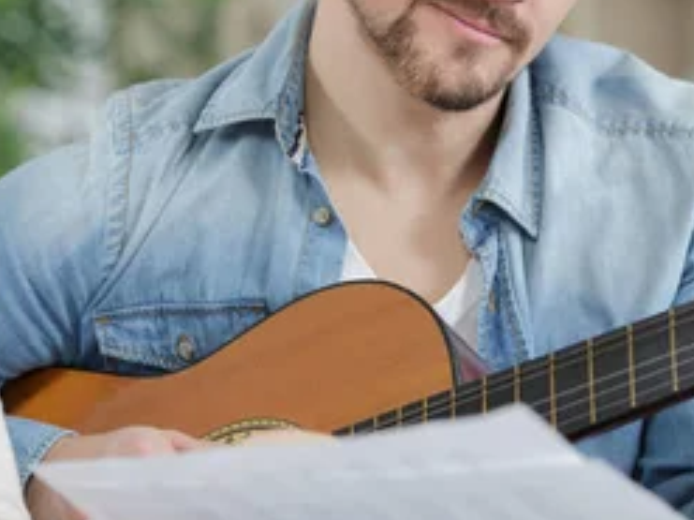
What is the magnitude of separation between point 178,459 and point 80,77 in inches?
108

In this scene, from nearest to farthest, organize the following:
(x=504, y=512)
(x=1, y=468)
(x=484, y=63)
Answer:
(x=504, y=512) < (x=1, y=468) < (x=484, y=63)

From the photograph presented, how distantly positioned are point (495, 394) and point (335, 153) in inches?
17.5

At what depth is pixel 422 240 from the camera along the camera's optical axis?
1943 mm

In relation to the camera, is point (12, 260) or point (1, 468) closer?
point (1, 468)

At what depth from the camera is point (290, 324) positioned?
1.82 m

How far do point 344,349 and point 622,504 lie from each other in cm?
71

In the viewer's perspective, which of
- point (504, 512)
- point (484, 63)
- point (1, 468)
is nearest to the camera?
point (504, 512)

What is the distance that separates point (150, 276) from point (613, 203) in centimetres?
41

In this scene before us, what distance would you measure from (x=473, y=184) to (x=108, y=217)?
33 cm

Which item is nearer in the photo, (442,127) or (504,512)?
(504,512)

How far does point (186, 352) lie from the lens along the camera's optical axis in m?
1.92

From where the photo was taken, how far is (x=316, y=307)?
5.91 feet

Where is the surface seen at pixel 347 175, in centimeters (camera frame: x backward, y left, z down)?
(-199, 0, -8)

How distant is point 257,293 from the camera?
192 cm

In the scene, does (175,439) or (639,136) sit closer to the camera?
(175,439)

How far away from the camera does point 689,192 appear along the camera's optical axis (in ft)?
6.13

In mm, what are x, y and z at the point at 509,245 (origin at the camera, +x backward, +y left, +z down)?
(-1873, -138, -12)

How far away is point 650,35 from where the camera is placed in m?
4.55

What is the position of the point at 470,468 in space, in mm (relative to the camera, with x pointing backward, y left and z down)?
(-1052, -58, 99)

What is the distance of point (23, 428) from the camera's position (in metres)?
1.83

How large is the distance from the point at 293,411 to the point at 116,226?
0.29m

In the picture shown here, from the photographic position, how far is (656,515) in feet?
3.51
